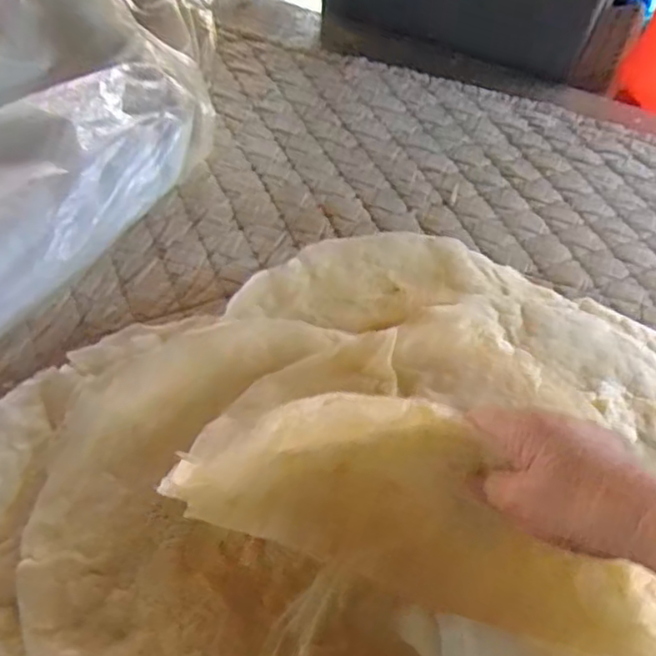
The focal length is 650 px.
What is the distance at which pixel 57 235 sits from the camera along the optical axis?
2.041 ft

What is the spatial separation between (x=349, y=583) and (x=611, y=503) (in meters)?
0.23

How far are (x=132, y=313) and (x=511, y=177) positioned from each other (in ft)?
1.47

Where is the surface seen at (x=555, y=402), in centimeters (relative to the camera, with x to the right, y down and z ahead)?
(18.7, 6.2, 52.1)

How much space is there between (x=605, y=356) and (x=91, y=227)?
0.49 metres

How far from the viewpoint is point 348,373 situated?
52.5 centimetres

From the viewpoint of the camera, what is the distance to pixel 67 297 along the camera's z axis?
642mm

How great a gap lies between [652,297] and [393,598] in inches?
17.28

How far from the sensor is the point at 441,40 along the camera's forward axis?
998 millimetres

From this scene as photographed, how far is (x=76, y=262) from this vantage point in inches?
25.22

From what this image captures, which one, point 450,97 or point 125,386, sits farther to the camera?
point 450,97

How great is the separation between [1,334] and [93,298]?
10.0 cm

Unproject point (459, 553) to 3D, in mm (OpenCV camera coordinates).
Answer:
(82, 140, 384)

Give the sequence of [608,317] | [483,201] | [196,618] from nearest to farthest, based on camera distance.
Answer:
1. [196,618]
2. [608,317]
3. [483,201]

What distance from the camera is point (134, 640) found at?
43.2 centimetres

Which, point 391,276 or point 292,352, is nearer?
point 292,352

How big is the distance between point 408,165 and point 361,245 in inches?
7.48

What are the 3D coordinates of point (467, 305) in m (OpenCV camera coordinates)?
(0.128, -0.017, 0.599)

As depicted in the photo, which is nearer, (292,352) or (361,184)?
(292,352)

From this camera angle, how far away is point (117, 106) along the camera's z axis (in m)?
0.72

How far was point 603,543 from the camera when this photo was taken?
0.27 meters

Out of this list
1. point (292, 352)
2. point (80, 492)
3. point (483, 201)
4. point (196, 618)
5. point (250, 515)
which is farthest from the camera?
point (483, 201)

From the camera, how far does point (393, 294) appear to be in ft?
2.06
